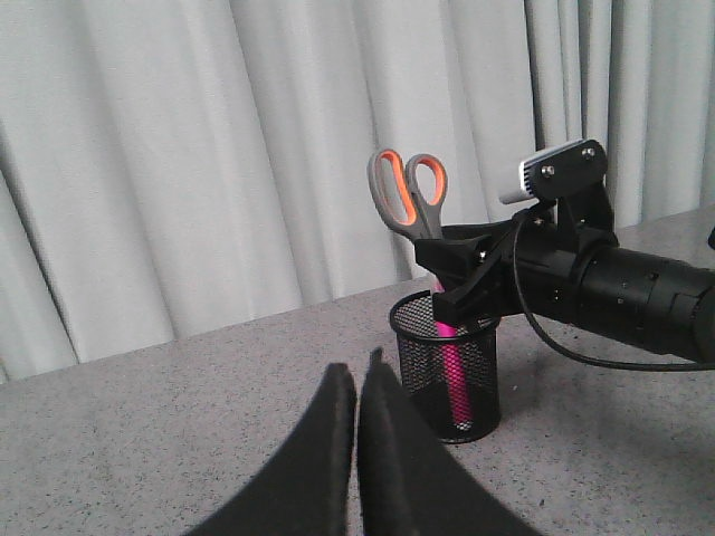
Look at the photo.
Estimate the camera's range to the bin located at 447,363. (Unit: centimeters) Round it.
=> ~41 centimeters
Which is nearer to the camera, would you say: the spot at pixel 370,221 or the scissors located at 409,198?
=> the scissors located at 409,198
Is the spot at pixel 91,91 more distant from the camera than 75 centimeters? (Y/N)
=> N
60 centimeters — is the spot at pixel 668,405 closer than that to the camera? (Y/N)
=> Y
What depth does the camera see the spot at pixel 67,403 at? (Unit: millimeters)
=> ~554 millimeters
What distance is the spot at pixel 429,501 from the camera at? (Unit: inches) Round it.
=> ~3 inches
